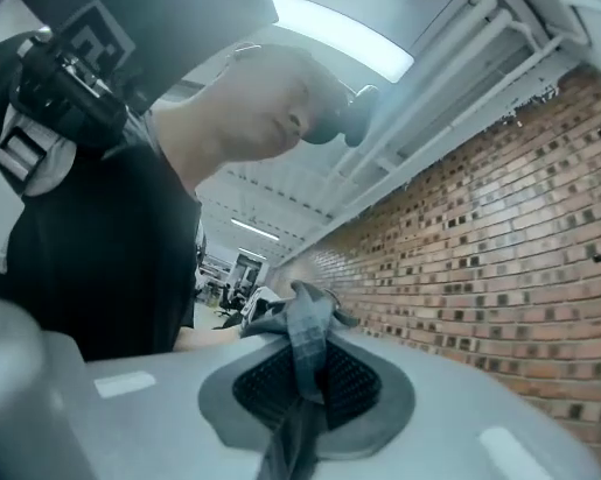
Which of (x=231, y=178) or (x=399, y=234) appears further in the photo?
(x=231, y=178)

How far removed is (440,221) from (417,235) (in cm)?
18.3

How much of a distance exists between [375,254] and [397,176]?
0.710 metres

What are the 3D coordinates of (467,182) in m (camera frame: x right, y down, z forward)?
(0.937, -0.333, 0.733)

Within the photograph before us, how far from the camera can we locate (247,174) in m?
2.866

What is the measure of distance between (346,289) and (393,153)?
147.5 centimetres

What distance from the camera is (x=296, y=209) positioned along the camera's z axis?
3.215 meters

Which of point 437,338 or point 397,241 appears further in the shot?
point 397,241

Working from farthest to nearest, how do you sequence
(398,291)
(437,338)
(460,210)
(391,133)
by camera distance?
(391,133), (398,291), (460,210), (437,338)

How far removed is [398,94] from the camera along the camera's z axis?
0.889 m

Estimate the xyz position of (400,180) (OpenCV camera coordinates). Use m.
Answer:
(0.874, -0.533, 1.369)

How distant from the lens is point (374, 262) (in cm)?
136.4

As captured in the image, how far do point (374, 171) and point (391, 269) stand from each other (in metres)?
1.116

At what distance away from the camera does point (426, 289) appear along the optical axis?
0.794 meters

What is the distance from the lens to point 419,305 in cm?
79.4

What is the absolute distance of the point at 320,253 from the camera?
2.782 m

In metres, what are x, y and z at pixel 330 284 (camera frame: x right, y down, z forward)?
(0.341, 0.511, 1.949)

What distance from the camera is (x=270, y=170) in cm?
260.6

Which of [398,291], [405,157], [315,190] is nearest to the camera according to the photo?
[398,291]

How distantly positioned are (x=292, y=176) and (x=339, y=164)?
1040 millimetres

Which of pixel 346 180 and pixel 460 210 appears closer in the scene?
pixel 460 210

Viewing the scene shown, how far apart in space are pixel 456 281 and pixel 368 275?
75.3 centimetres

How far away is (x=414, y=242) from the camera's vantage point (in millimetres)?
1011
